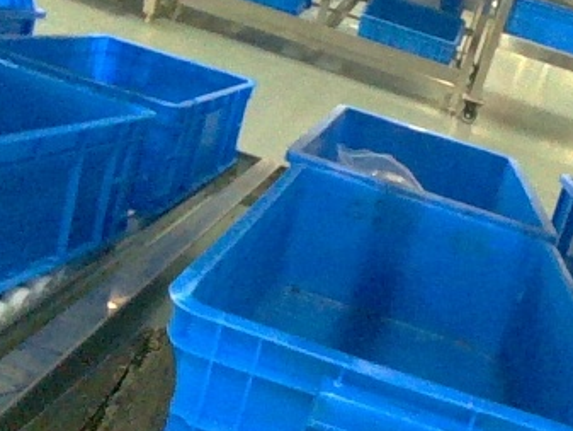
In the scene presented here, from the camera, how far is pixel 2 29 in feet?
3.985

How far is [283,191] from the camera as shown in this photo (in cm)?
69.6

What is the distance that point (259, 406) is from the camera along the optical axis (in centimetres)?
42.4

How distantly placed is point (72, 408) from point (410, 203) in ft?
2.384

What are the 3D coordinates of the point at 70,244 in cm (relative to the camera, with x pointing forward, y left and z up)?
(79.1, 23.7, -3.0)

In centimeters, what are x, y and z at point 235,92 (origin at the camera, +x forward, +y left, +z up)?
(111.7, 8.1, 20.2)

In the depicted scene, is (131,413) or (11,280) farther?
(11,280)

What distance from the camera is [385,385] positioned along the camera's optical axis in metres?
0.399

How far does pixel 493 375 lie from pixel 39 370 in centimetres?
48.1

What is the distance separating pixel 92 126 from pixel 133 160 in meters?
0.140

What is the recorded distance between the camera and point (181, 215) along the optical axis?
38.83 inches

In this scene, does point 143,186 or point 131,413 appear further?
point 143,186

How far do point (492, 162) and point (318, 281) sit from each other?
488 millimetres

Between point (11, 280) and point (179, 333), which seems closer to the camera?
point (179, 333)

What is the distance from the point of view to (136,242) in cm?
89.4

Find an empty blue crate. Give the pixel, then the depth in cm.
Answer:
[405,379], 40.1 cm

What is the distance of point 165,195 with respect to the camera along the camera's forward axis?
0.982 metres

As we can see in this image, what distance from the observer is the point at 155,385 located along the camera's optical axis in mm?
94
